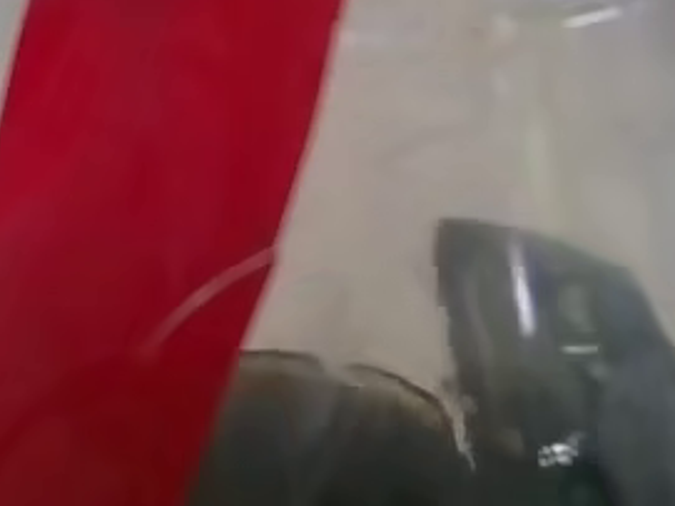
> In this picture, how far from the camera is the surface at column 394, row 424? No need to be exact.
Roughly 100 mm
> Measured from the camera, is the surface at column 464, row 235 farther than the surface at column 110, row 345?
Yes
> Is the surface at column 618, row 402 or the surface at column 402, row 482 the nearer one?
The surface at column 402, row 482
> Depth of the surface at column 481, row 352 from the viewer? No need to be exact.
Roughly 131 mm
> Estimate the distance from the camera to the surface at column 369, row 412. No need to be exact.
Roughly 104 mm
> distance the surface at column 481, row 352 and the surface at column 618, row 402
No need to be exact.
Roughly 18 mm
